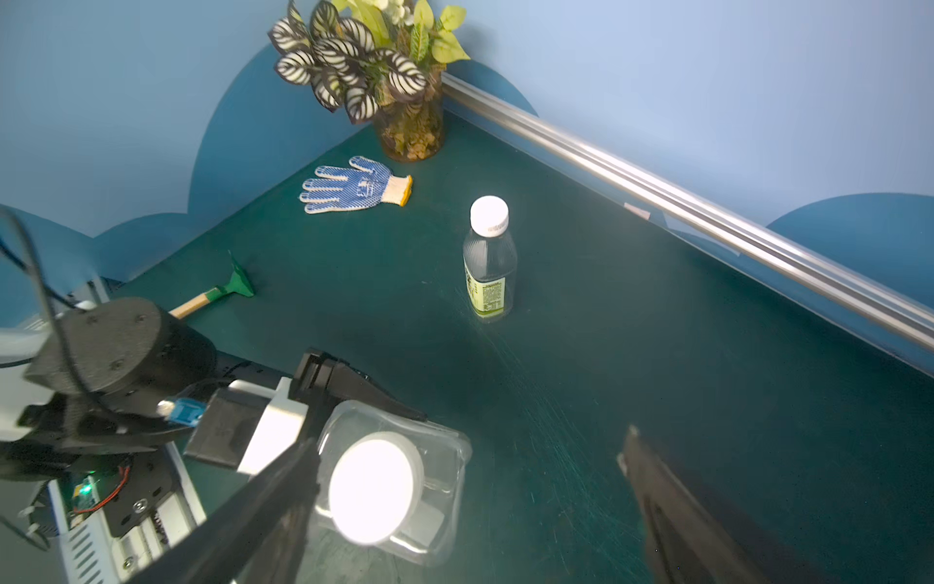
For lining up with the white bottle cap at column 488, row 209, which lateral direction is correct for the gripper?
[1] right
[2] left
1
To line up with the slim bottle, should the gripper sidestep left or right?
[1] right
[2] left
1
